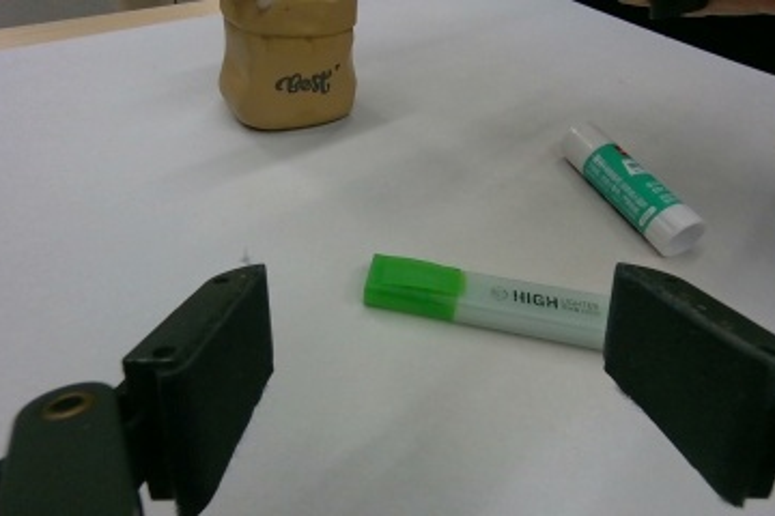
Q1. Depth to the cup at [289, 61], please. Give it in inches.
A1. Looks like 10.1 in.

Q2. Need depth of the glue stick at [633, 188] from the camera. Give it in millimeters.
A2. About 250 mm.

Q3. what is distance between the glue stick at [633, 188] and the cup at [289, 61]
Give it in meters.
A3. Best guess: 0.200 m.

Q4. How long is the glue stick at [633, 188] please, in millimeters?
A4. 98 mm end to end.

